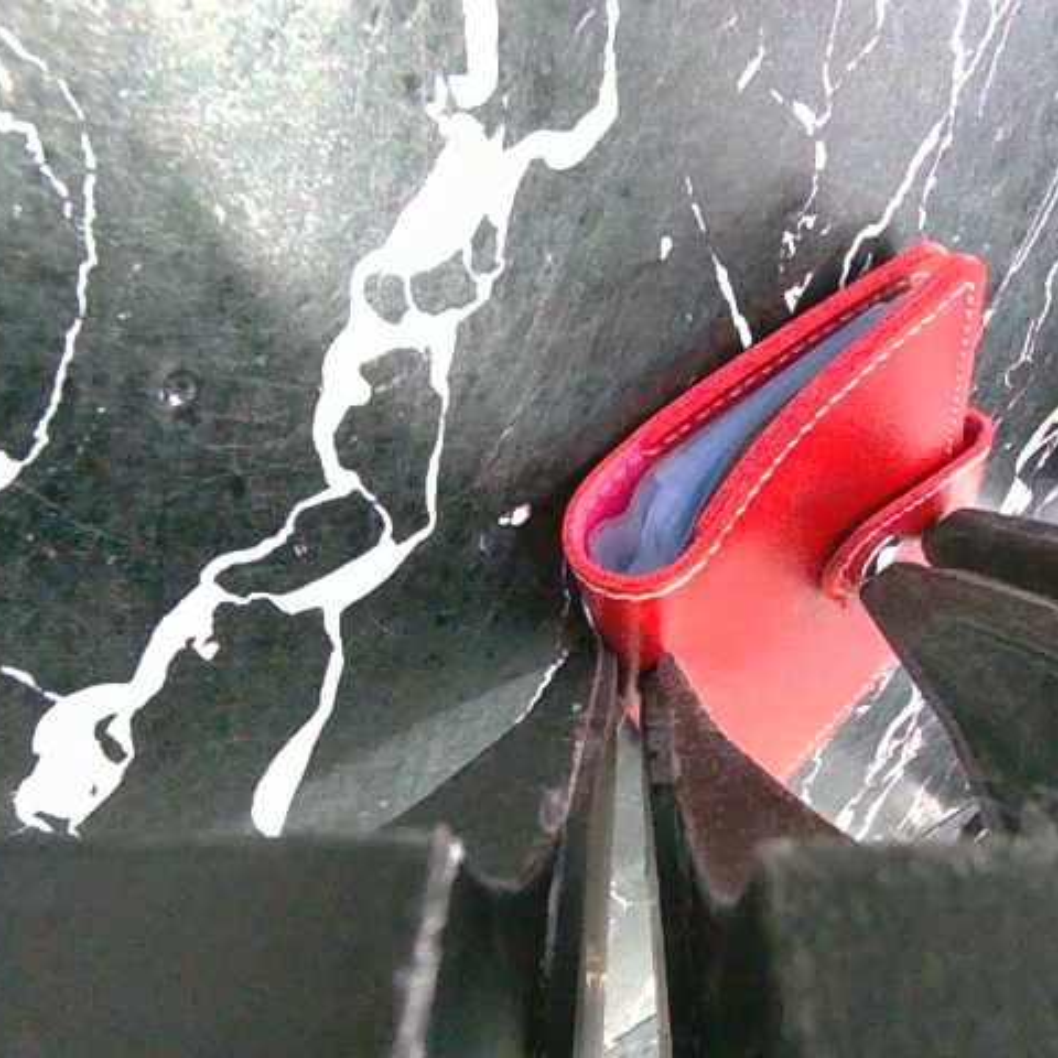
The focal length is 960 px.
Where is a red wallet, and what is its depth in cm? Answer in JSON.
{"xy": [816, 452], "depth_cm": 13.5}
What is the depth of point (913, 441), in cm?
15.6
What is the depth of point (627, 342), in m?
0.122
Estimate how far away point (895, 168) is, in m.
0.137
